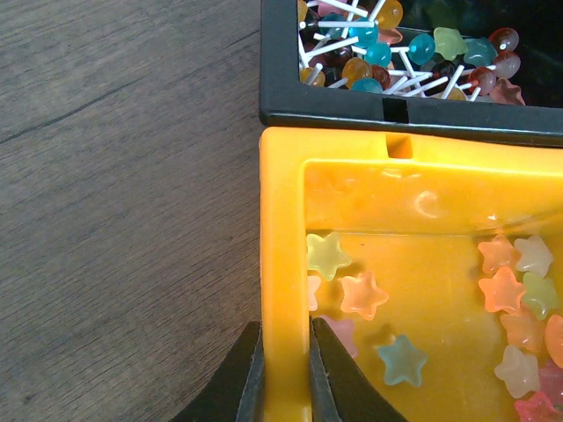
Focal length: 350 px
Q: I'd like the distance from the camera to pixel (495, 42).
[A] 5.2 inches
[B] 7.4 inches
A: B
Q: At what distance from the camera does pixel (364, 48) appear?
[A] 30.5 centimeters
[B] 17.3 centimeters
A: B
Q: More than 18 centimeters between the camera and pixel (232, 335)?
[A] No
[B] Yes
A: A
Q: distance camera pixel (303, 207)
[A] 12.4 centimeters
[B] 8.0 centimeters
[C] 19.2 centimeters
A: B
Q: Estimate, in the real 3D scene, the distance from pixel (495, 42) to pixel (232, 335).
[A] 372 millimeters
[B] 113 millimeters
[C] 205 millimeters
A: C
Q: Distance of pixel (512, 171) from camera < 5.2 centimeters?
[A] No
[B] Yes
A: A
